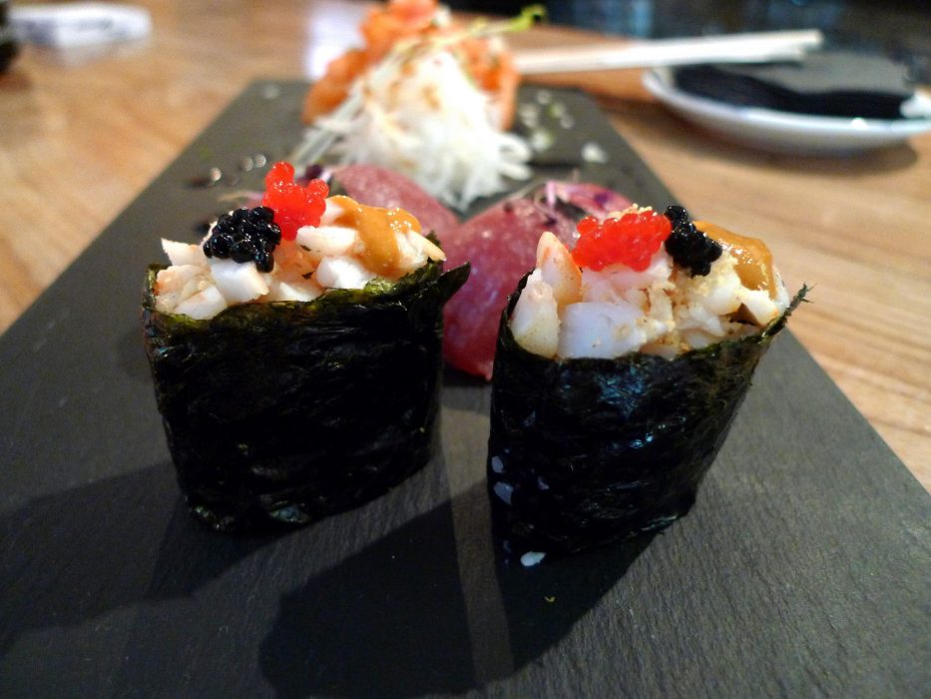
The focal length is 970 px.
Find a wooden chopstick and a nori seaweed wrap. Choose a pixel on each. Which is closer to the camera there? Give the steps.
Wooden chopstick: at (670, 53), depth ≈ 35.7 cm
Nori seaweed wrap: at (607, 434), depth ≈ 15.3 cm
Compare the depths: 15.3 < 35.7
Closer: nori seaweed wrap
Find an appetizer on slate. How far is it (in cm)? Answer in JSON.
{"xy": [298, 354], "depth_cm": 15.8}
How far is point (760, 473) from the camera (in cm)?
17.8
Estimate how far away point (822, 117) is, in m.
0.315
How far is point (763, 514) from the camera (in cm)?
17.0
